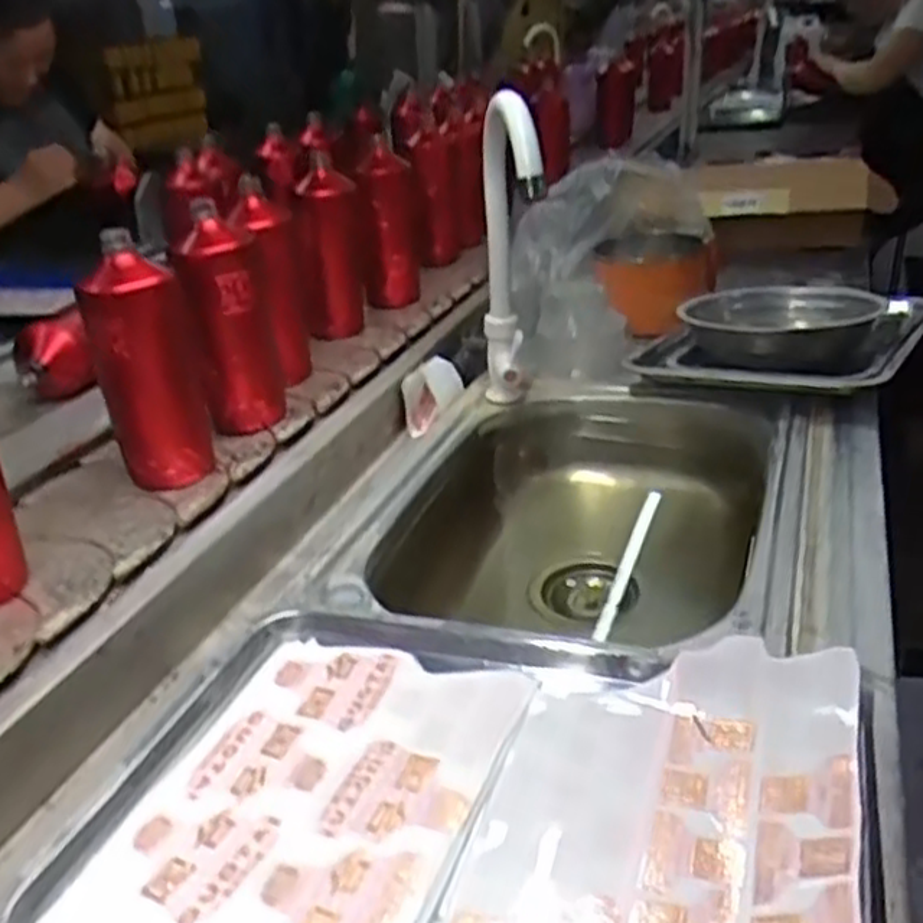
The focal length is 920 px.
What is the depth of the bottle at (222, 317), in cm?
84.9
